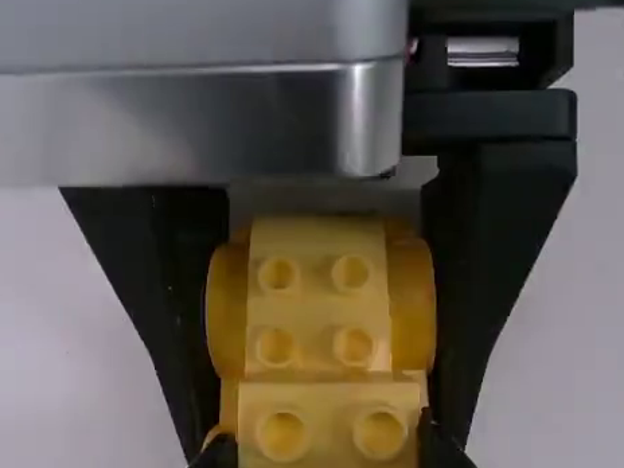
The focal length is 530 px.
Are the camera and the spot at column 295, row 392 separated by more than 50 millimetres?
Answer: yes
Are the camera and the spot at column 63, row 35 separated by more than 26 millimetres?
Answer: yes
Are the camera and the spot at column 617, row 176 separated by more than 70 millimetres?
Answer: yes
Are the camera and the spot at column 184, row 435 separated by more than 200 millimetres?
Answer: no
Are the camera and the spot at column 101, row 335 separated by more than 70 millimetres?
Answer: yes
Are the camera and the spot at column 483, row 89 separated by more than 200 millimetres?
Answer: no
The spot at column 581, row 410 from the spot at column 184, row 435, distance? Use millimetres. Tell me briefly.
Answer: I'd say 106 millimetres.
